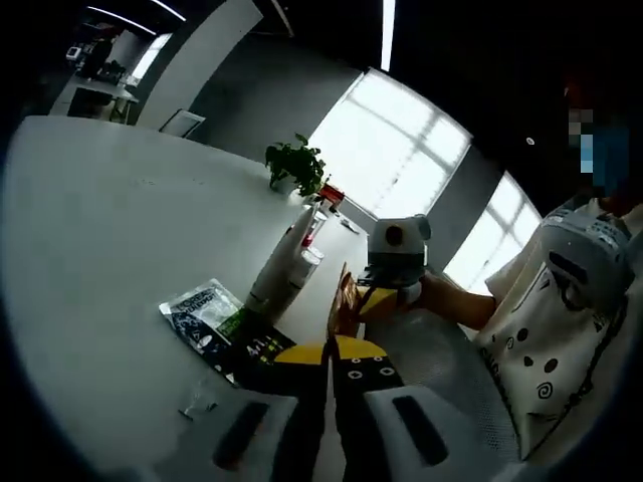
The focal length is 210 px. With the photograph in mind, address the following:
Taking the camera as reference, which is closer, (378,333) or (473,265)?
(378,333)

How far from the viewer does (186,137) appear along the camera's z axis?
1148 millimetres

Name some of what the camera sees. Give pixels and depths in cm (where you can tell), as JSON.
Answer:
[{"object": "table", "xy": [112, 232]}, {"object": "potted plant", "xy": [295, 164], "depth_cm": 105.8}]

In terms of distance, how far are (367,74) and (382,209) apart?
6.481 feet

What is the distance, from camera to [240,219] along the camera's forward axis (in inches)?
21.05

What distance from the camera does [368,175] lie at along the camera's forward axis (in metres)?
2.547

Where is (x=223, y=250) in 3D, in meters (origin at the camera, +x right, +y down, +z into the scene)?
(-0.195, 0.019, 0.371)

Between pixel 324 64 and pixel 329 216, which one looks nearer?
pixel 329 216

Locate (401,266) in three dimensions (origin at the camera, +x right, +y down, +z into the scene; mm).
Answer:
(97, 34, 260)

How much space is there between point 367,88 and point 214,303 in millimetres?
3080

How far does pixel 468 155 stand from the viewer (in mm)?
2224

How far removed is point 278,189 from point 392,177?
1.838m

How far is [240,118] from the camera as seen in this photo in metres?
2.512

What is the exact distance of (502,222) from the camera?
88.48 inches

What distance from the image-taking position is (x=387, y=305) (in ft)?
0.572

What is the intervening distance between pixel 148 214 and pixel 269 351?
321 mm

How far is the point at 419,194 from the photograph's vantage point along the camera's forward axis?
8.136ft
